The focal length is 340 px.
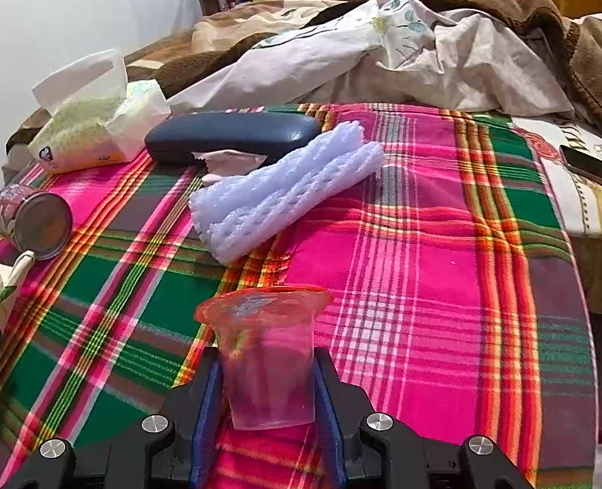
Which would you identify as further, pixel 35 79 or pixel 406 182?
pixel 35 79

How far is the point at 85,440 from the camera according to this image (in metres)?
0.115

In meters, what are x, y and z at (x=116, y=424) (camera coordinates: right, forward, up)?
(-0.080, 0.121, -0.079)

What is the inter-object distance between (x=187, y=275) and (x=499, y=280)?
0.163m

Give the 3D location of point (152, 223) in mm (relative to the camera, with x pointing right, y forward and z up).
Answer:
(-99, 216, 15)

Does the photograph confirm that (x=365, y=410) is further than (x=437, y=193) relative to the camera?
No

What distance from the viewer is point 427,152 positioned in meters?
0.230

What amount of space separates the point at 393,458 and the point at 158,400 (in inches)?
4.25

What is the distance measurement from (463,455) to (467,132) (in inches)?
9.64

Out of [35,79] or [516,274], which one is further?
[35,79]

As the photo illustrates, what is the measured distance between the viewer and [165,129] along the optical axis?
0.259 meters

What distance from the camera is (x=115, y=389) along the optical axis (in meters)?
0.134

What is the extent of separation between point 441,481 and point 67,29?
1.809 m

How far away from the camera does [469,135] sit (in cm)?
23.9

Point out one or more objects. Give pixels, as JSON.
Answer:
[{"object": "phone", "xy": [600, 171]}, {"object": "clear plastic cup", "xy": [269, 350]}]

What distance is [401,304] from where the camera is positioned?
0.488 ft

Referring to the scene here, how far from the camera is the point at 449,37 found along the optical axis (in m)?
0.471

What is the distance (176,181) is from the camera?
24.8 centimetres
